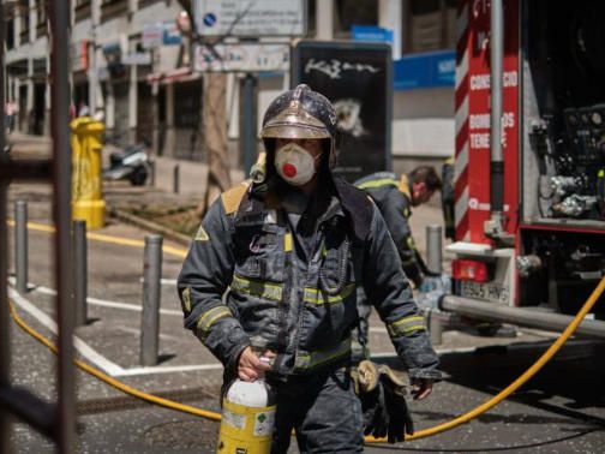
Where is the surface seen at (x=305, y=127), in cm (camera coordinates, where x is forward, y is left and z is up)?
(365, -1, 33)

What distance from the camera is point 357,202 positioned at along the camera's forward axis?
3810mm

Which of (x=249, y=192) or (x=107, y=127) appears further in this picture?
(x=107, y=127)

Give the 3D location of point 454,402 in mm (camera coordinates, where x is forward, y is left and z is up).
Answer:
(6729, -926, -1072)

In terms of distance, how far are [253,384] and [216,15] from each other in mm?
9533

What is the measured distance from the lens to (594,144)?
6.46 m

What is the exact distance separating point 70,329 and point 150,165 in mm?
25491

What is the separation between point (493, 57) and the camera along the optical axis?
632 cm

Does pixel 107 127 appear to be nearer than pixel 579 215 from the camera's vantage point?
No

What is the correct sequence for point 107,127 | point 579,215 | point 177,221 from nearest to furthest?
point 579,215
point 177,221
point 107,127

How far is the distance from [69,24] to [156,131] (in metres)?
36.8

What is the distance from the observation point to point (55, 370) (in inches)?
66.9

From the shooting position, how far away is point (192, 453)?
18.3 feet

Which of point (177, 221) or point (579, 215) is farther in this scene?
point (177, 221)

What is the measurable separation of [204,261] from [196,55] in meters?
9.12

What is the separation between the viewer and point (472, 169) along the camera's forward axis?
6996 mm

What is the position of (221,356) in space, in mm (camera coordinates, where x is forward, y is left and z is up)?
(3583, 264, -420)

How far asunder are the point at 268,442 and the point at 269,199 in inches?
32.7

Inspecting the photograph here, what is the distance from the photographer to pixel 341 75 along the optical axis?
1072 cm

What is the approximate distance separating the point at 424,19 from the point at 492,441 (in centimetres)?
1655

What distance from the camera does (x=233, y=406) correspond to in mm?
3472

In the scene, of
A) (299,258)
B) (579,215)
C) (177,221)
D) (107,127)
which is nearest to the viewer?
(299,258)

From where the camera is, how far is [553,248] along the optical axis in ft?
21.8
